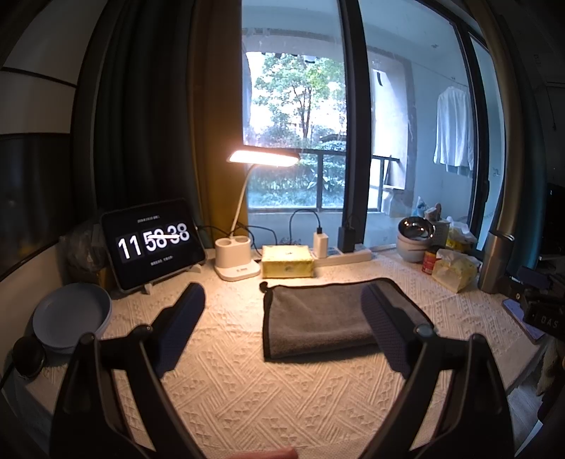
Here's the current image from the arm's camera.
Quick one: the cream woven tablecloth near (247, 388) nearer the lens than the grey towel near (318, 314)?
yes
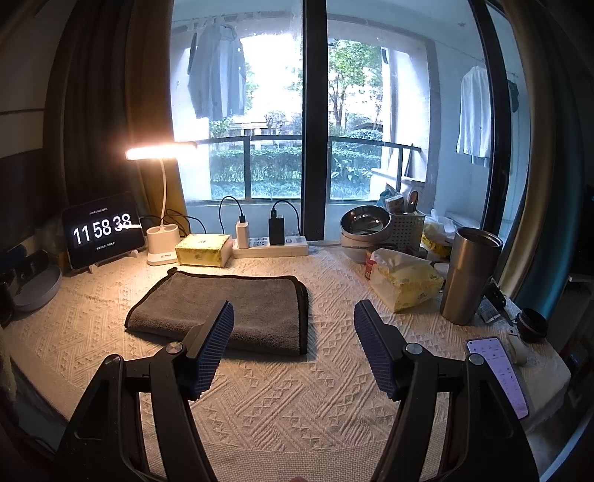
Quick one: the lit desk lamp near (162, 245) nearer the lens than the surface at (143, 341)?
no
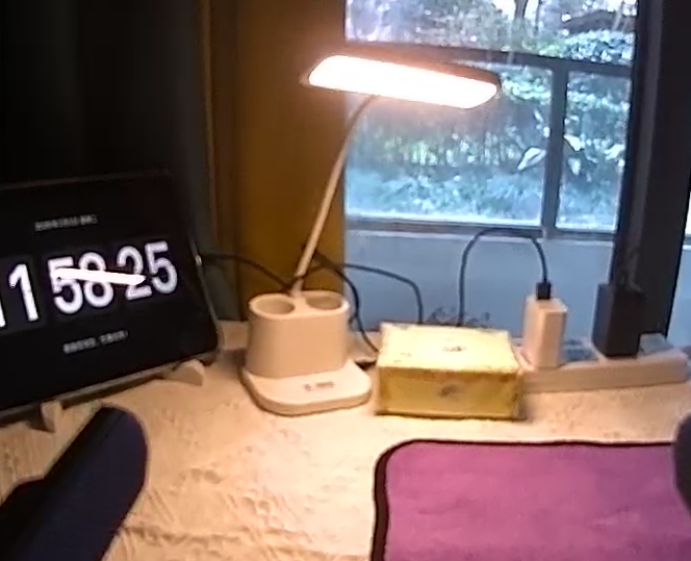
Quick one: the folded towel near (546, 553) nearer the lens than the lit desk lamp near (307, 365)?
yes
